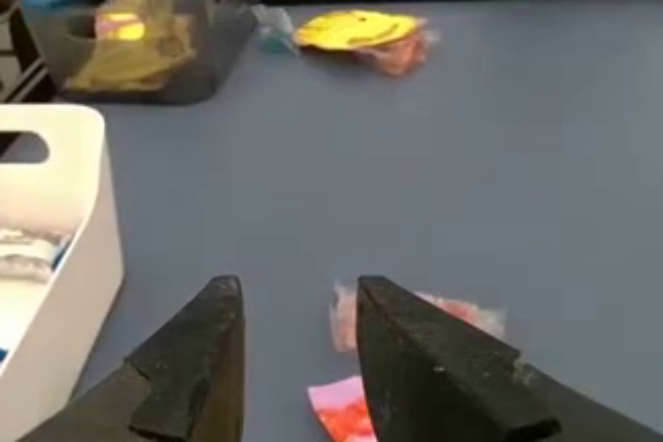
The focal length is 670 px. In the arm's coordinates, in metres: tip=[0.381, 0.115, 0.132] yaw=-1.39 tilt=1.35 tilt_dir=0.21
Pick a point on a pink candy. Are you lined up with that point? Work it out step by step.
Pink candy: pixel (348, 424)
Going straight down, the gripper lands: below the image
Offset right in the image ~ 0.013 m
Offset up in the image ~ 0.073 m
Image right, in the arm's axes = (cos(yaw), sin(yaw)) = (cos(-1.39), sin(-1.39)) = (0.180, -0.984)
Image up, in the arm's axes = (-sin(yaw), cos(yaw)) = (0.984, 0.180)
Move = offset right * image right + offset up * image up = 0.013 * (0.180, -0.984) + 0.073 * (0.984, 0.180) = (0.074, 0.000) m
Goal = tip + move = (0.381, 0.115) + (0.074, 0.000) = (0.455, 0.115) m
Distance to move = sqrt(0.074**2 + 0.000**2) = 0.074 m
Lined up (within 0.02 m)? 0.074 >= 0.02, so no
